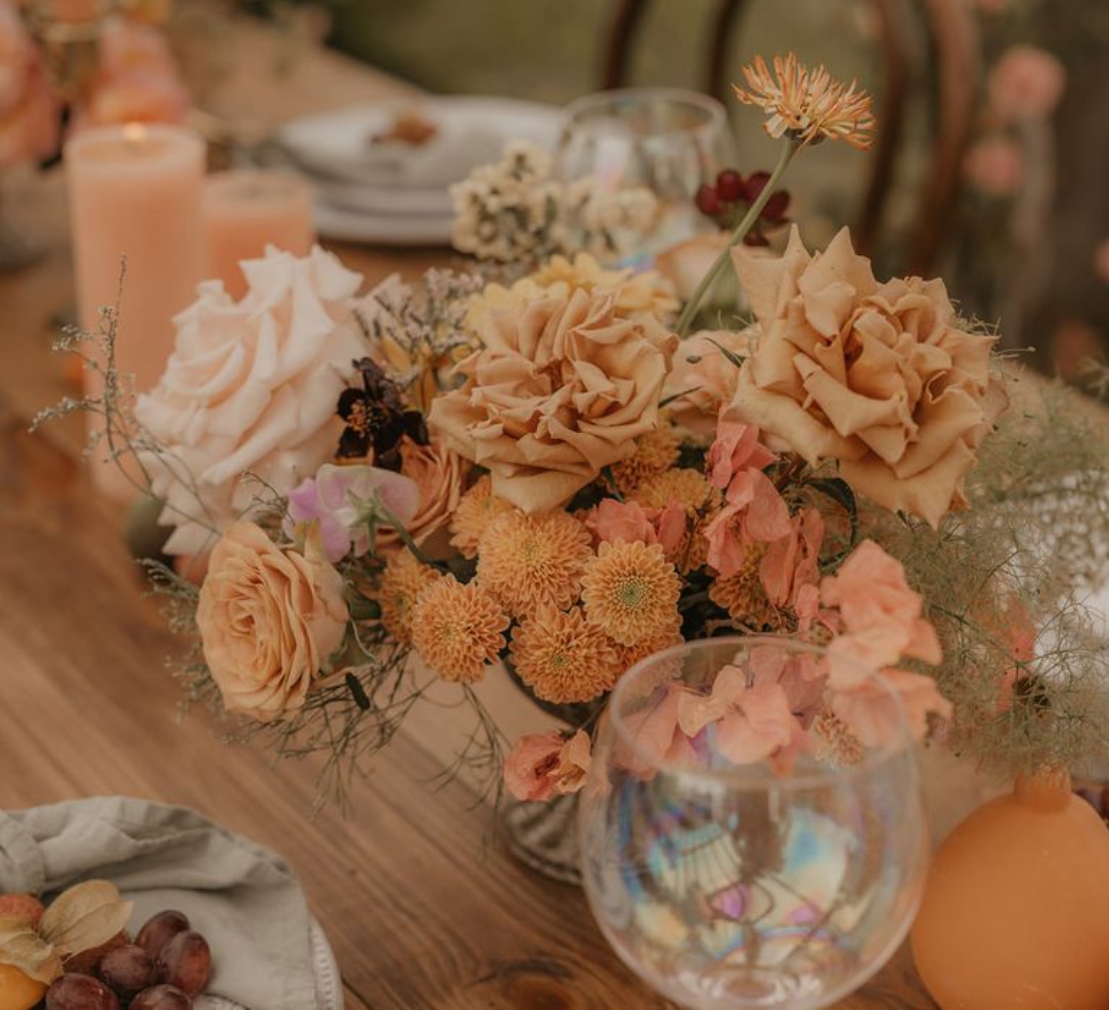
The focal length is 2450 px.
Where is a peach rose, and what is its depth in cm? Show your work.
Location: (251, 390)
Edges: (165, 549), (327, 254)
Apparent size = √((327 − 165)² + (549 − 254)²) = 337 px
True size ≈ 13.5 cm
Distance = focal length × true size ÷ apparent size = 2450 × 13.5 ÷ 337 = 98.1 cm
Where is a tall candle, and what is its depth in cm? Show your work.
Location: (140, 230)
Edges: (126, 498), (140, 126)
Apparent size = √((140 − 126)² + (498 − 126)²) = 372 px
True size ≈ 20.2 cm
Distance = focal length × true size ÷ apparent size = 2450 × 20.2 ÷ 372 = 133.0 cm
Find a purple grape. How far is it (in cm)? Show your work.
Location: (185, 963)
Edges: (181, 990), (191, 929)
Apparent size = √((191 − 181)² + (990 − 929)²) = 62 px
True size ≈ 2.3 cm
Distance = focal length × true size ÷ apparent size = 2450 × 2.3 ÷ 62 = 90.9 cm
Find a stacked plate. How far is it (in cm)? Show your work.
Location: (402, 168)
Edges: (315, 185), (560, 116)
Apparent size = √((560 − 315)² + (185 − 116)²) = 255 px
True size ≈ 16.6 cm
Distance = focal length × true size ÷ apparent size = 2450 × 16.6 ÷ 255 = 159.5 cm
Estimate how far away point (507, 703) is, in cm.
111.0
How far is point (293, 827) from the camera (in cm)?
106.0
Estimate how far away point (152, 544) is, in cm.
117.7
